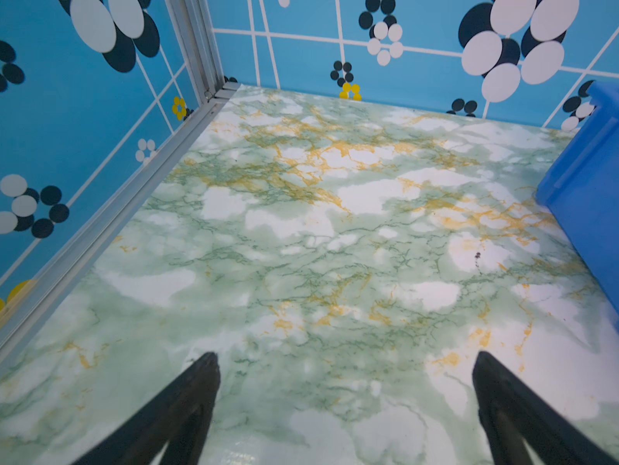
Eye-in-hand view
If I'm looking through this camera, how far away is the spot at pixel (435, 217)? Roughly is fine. 0.25 metres
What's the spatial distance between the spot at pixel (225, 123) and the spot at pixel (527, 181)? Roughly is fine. 0.38 metres
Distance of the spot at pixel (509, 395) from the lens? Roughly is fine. 0.07 metres
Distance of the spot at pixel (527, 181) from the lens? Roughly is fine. 0.28 metres
